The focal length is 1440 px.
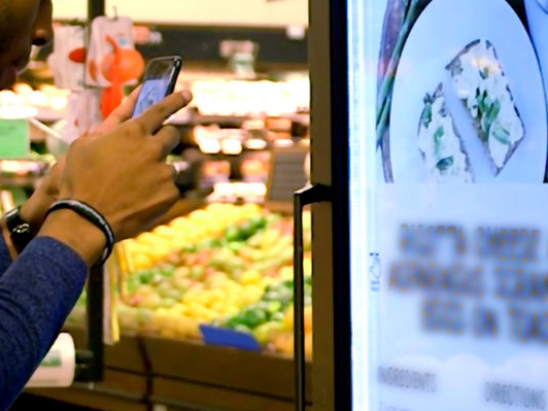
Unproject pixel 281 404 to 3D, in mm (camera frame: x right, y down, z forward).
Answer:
(28, 736, 5351)

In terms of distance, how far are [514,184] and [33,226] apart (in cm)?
68

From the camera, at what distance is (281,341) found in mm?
5498

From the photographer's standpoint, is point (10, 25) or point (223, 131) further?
point (223, 131)

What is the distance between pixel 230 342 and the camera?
5675mm

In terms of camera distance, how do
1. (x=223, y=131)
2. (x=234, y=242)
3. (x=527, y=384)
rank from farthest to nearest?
(x=223, y=131) > (x=234, y=242) > (x=527, y=384)

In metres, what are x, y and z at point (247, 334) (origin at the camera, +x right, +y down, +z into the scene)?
(-0.10, 0.50, 5.60)

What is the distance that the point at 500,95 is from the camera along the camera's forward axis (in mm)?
2093

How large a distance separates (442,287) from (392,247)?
4.4 inches

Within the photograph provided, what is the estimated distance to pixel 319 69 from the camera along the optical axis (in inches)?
89.7

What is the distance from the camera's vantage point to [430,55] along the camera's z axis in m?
2.21

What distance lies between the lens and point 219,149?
13.4m

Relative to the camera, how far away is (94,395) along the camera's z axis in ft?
20.9

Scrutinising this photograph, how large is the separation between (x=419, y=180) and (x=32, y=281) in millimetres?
804

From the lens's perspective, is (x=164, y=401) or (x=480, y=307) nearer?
(x=480, y=307)

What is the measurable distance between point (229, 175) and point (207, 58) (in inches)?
92.3

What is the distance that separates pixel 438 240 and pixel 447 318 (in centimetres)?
12

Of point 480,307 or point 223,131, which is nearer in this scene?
point 480,307

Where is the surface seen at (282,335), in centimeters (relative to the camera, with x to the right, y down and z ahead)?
(3, 50, 554)

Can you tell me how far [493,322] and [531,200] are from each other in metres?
0.20

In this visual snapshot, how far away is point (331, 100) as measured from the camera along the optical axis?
2.26 m

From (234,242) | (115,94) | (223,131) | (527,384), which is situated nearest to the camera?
(527,384)

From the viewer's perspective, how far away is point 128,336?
6.30 metres
